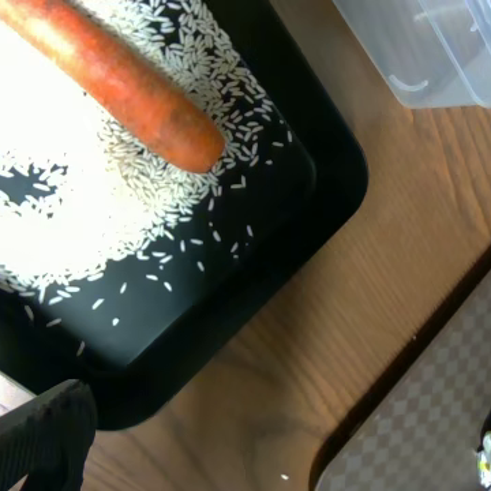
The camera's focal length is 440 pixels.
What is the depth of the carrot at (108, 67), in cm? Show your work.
True span ≈ 2.6 cm
Endpoints: (88, 92), (127, 46)
Span in pixels = √((127 - 88)² + (92 - 46)²) = 60 px
Distance = focal length × true span / span in pixels = 440 × 2.6 / 60 = 19.1 cm
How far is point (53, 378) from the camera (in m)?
0.20
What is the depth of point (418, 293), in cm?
32.6
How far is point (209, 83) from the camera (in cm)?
22.5
